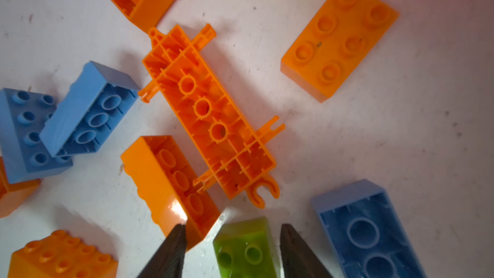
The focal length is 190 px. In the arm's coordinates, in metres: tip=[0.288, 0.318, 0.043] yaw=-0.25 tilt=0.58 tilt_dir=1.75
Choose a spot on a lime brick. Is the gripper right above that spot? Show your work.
Lime brick: pixel (247, 253)
Where the gripper would land: (240, 211)
Gap right in the picture ≈ 0.007 m
Gap up in the picture ≈ -0.013 m
Picture right, in the arm's axes = (cos(yaw), sin(yaw)) = (cos(-0.25), sin(-0.25)) = (0.969, -0.247)
Picture up, in the arm's axes = (-sin(yaw), cos(yaw)) = (0.247, 0.969)
Move = gap right × picture right + gap up × picture up = 0.007 × (0.969, -0.247) + (-0.013) × (0.247, 0.969) = (0.004, -0.014) m
Goal = tip + move = (0.288, 0.318) + (0.004, -0.014) = (0.292, 0.304) m
Length of the move = √(0.004² + (-0.014)²) = 0.015 m
Lined up (within 0.02 m)? 0.015 < 0.02, so yes
